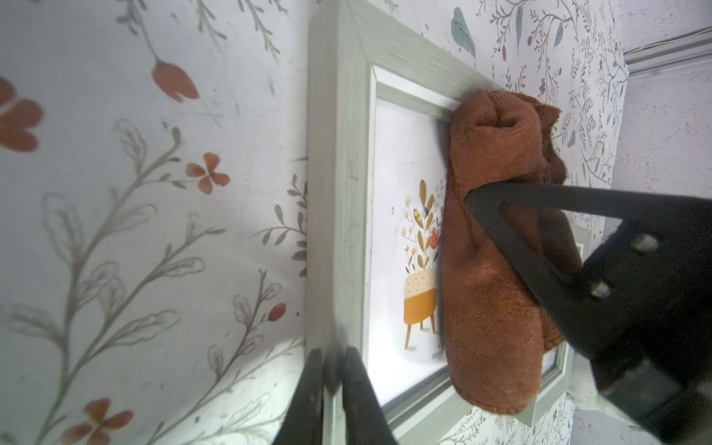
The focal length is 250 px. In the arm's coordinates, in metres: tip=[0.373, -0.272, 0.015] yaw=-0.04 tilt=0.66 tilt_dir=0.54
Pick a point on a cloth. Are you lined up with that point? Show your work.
Cloth: at (493, 300)
Where the gripper would land if lowered straight down: (322, 343)
Gap right in the image ≈ 0.088 m
Gap up in the image ≈ 0.006 m
Image right, in the arm's axes = (cos(yaw), sin(yaw)) = (cos(-0.04), sin(-0.04)) = (0.999, -0.040)
Image up, in the arm's axes = (-sin(yaw), cos(yaw)) = (0.040, 0.999)
Move = gap right · image right + gap up · image up = 0.088 · (0.999, -0.040) + 0.006 · (0.040, 0.999) = (0.088, 0.002) m
Target = tip + move = (0.373, -0.272) + (0.088, 0.002) = (0.461, -0.270) m
Distance to move = √(0.088² + 0.002²) = 0.088 m
Lined up (within 0.02 m)? 0.088 ≥ 0.02, so no
